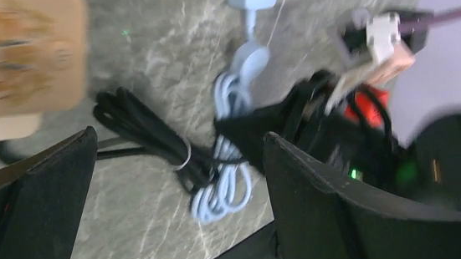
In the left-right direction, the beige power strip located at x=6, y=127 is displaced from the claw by 10.7 centimetres left.
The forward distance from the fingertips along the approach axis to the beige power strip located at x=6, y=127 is 2.9 centimetres.
